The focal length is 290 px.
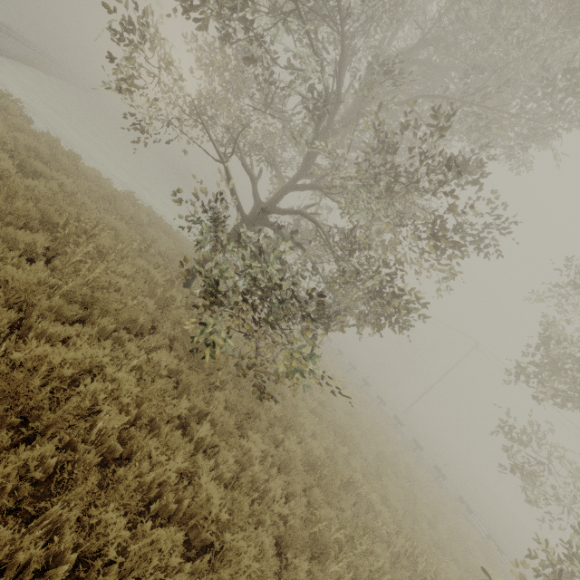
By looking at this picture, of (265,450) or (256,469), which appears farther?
(265,450)

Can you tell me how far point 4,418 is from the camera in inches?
124

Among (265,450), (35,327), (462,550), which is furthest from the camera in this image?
(462,550)

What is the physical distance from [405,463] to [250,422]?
44.3 feet

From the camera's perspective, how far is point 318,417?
10891 mm

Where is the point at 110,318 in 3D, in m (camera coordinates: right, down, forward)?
(-3.42, 0.54, 5.51)

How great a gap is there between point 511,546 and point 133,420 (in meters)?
31.8

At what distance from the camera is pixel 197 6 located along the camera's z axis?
5.63 meters

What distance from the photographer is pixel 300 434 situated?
8.18 metres

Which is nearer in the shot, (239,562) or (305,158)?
(239,562)

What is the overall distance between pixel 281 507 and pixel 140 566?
2.61 meters

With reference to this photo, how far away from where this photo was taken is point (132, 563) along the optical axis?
2.98m

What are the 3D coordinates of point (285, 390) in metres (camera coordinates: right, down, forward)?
(-0.15, 3.56, 10.31)

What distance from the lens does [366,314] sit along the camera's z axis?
713 centimetres

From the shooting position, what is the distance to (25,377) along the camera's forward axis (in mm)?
3342

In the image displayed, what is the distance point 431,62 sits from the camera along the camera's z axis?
975 centimetres

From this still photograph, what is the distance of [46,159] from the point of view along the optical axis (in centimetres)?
916

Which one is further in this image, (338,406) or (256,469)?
(338,406)

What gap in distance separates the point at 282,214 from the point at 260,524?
796cm

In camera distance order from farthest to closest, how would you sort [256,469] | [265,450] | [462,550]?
[462,550], [265,450], [256,469]

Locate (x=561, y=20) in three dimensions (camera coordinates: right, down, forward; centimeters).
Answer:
(615, -610, 657)
